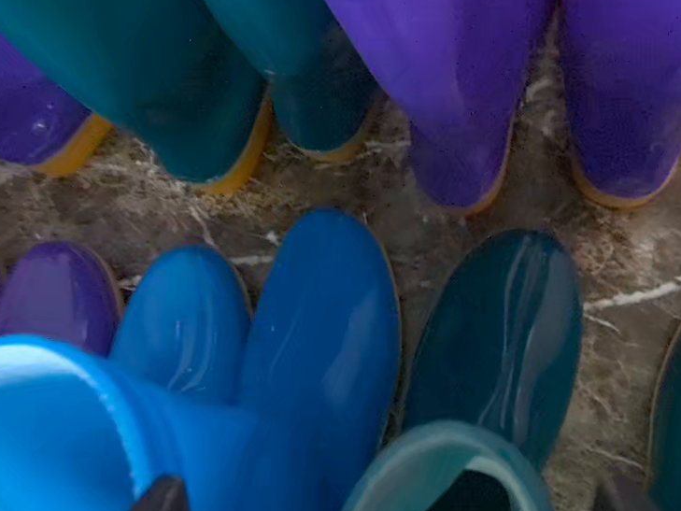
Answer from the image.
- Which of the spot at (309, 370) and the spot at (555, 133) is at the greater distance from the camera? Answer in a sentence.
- It would be the spot at (555, 133).
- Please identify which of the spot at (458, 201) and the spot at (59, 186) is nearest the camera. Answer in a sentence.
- I'd say the spot at (458, 201).
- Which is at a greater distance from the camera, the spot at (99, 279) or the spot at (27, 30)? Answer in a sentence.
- The spot at (99, 279) is further away.
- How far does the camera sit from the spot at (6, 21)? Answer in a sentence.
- The camera is 22.2 cm from the spot at (6, 21).
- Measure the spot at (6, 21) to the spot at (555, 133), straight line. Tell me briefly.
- approx 32.0 cm
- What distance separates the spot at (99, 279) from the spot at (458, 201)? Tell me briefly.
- Roughly 23.3 cm in a straight line.
